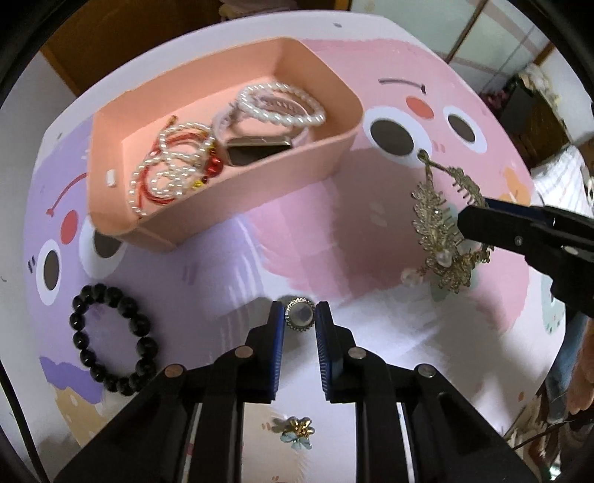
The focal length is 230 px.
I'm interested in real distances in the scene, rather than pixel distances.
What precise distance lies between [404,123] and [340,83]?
0.086 meters

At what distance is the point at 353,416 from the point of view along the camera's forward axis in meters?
0.123

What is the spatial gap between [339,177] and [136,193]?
151 millimetres

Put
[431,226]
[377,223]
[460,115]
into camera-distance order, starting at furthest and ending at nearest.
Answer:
[460,115] → [377,223] → [431,226]

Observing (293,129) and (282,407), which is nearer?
(282,407)

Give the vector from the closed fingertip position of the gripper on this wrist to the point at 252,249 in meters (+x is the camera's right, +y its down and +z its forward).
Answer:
(-0.027, -0.037, 0.010)

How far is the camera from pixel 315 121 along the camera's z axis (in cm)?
13.2

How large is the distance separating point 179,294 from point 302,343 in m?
0.084

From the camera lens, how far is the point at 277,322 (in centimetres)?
10.2

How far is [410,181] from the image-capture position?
156 millimetres

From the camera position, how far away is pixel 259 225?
14.3 centimetres

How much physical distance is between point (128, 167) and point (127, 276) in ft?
0.301

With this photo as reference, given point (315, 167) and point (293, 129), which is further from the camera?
point (293, 129)

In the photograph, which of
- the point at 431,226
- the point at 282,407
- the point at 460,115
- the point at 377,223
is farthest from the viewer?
the point at 460,115

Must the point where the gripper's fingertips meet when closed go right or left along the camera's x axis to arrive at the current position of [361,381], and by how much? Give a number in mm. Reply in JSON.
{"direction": "right", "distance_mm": 23}

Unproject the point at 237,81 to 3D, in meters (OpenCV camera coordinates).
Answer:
(-0.052, -0.153, 0.159)

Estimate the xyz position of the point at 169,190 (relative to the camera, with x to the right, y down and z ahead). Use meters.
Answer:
(-0.087, -0.043, 0.137)

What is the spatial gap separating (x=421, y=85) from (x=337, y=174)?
189mm

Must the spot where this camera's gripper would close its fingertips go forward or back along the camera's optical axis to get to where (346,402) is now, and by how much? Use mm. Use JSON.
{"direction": "back", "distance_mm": 63}

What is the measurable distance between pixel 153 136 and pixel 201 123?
0.048m

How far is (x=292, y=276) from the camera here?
0.454ft

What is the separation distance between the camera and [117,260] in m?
0.133

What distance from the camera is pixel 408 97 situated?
0.177 metres

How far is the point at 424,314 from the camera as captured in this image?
0.138m

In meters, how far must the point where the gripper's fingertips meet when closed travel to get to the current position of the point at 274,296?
0.016

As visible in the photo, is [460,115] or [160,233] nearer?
[160,233]

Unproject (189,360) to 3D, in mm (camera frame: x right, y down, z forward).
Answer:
(-69, 70, 125)
